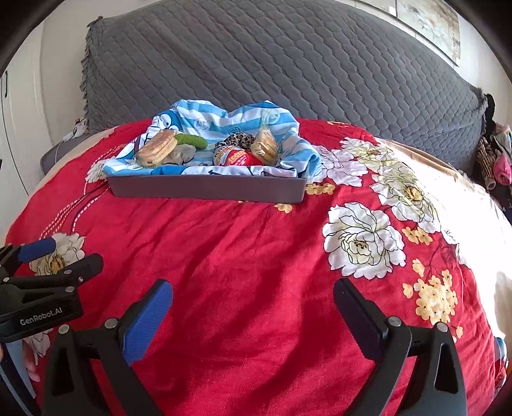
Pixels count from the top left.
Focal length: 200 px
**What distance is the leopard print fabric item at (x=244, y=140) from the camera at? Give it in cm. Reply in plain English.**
Looking through the camera, the leopard print fabric item at (x=244, y=140) is about 32.4 cm away.

